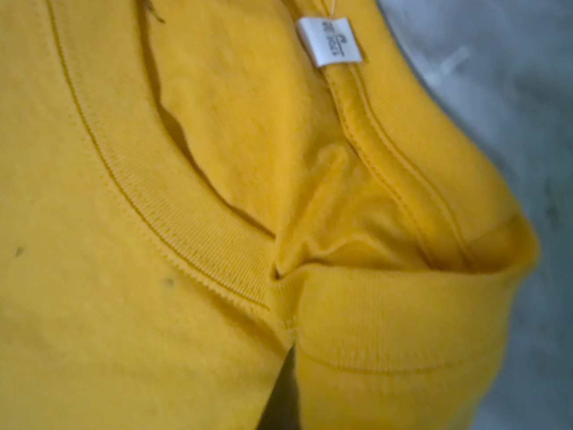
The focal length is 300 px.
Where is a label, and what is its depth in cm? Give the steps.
Position in the image: (326, 35)
Opposite edges: (303, 43), (353, 37)
Apparent span = √((353 - 303)² + (43 - 37)²) = 50 px
Physical span ≈ 1.6 cm
Distance from the camera = focal length × physical span / apparent span = 300 × 1.6 / 50 = 9.6 cm
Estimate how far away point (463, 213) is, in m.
0.094
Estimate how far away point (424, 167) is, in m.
0.094
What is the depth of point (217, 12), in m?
0.091
